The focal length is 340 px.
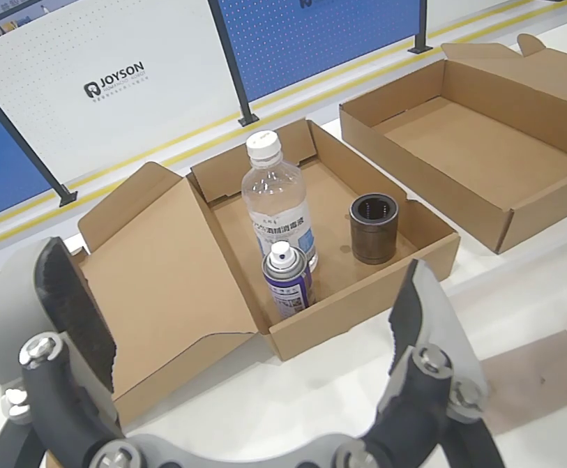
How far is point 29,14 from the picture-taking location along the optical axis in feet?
5.699

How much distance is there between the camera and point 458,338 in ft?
0.312

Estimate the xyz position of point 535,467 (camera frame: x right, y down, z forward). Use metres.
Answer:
(0.195, 0.179, 0.259)

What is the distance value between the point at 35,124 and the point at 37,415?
2.585 meters

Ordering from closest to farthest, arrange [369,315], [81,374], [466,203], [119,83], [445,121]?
[81,374] < [369,315] < [466,203] < [445,121] < [119,83]

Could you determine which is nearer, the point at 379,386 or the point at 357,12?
the point at 379,386

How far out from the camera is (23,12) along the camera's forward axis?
1724mm

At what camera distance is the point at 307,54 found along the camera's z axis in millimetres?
2418

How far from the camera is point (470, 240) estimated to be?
1.366 feet

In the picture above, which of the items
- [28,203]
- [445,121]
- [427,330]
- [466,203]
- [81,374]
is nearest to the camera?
[81,374]

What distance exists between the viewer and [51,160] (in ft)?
7.018

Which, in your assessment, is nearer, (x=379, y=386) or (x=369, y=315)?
(x=379, y=386)

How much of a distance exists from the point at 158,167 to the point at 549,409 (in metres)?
0.523

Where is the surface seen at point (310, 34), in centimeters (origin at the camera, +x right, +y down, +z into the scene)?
(18.8, -137.3, 233.3)

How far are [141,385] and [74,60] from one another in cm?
230.5

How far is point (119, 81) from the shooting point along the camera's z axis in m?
2.035

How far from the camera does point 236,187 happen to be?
1.798 feet

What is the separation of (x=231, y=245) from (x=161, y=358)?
19.8cm

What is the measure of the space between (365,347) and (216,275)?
171mm

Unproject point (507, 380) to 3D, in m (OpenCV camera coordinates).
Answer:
(0.196, 0.128, 0.306)

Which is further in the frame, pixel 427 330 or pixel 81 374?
pixel 427 330

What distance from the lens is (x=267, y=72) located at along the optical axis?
2.386 metres

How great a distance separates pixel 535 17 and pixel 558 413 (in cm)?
328.4
